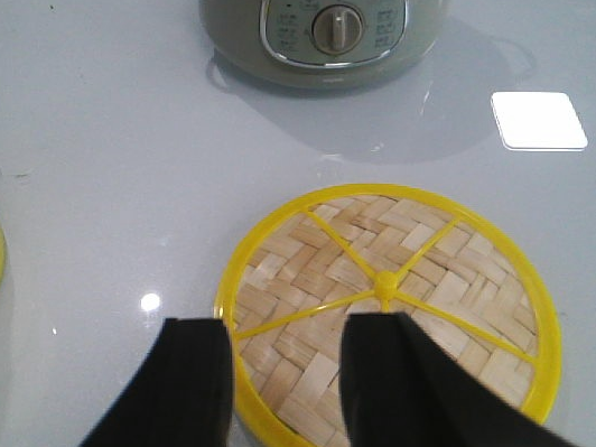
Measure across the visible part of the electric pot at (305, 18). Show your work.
Physical span ≈ 21.9 cm
Edges: (202, 19), (441, 19)
Apparent span = 441 − 202 = 239 px
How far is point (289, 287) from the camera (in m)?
0.36
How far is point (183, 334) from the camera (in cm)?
9.6
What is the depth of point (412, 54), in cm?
49.9
